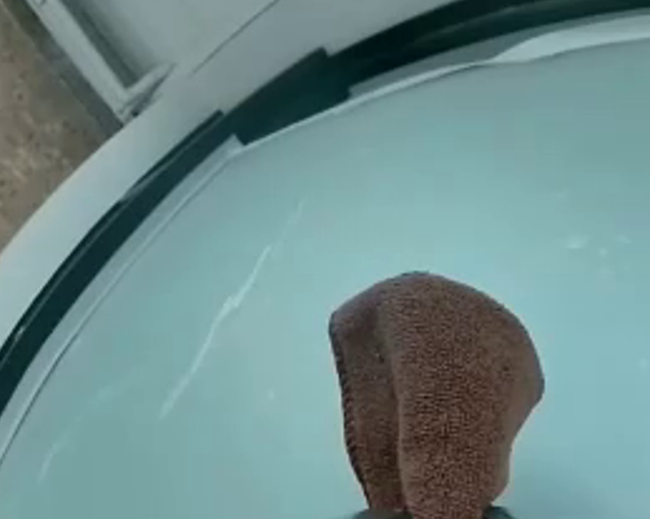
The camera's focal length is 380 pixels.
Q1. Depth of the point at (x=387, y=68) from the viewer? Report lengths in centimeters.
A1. 130.9 centimeters

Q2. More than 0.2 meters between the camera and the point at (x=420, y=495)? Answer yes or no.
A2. no

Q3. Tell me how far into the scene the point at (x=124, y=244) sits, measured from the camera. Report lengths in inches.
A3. 42.7 inches

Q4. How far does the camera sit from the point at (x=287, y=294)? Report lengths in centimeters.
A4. 38.5 centimeters

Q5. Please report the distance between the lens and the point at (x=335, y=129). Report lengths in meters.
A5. 0.766 meters

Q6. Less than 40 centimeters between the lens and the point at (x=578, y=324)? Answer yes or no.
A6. yes

